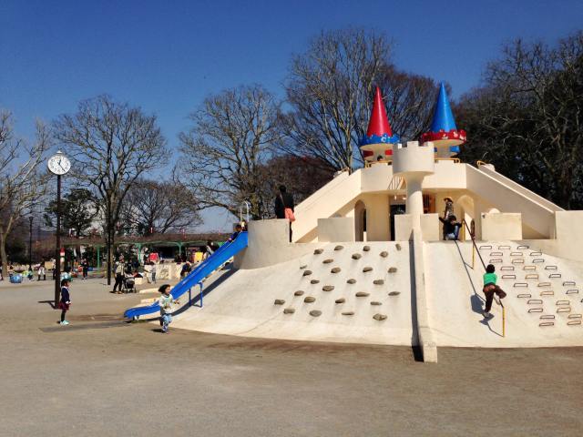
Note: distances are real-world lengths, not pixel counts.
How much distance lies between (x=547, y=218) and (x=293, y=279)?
7.42 m

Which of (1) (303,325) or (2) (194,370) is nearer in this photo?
(2) (194,370)

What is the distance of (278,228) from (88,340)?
21.3 ft

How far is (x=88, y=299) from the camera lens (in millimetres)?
23797

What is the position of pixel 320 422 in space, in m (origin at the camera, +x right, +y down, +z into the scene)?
(0.34, 2.40, 6.82)

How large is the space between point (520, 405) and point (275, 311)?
27.0ft

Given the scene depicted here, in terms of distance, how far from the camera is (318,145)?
38.5 m

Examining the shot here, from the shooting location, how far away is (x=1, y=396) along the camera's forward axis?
26.3 feet

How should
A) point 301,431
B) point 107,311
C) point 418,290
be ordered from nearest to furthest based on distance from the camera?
point 301,431 < point 418,290 < point 107,311

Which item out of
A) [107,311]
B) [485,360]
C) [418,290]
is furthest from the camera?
[107,311]

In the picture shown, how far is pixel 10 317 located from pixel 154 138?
960 inches

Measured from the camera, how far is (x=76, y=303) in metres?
22.3

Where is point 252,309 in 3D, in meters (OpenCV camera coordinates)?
(-1.05, 2.46, 15.72)

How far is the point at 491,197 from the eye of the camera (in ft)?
63.4

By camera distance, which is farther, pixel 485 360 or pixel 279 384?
pixel 485 360

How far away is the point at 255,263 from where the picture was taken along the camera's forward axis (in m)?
18.3

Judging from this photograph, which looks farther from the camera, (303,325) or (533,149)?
(533,149)

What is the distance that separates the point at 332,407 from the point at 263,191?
1277 inches

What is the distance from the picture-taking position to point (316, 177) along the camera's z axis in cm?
4269

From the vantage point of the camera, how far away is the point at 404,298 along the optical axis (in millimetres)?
14086

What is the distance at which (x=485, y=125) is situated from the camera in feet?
113

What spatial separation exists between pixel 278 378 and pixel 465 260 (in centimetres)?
792

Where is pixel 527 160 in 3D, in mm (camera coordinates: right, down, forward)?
(14466, -3540, 35500)
